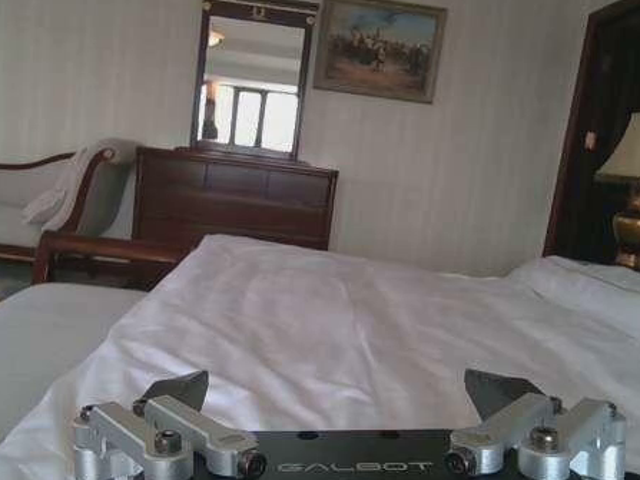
Find the bed and give the pixel.
Answer:
[320, 318]
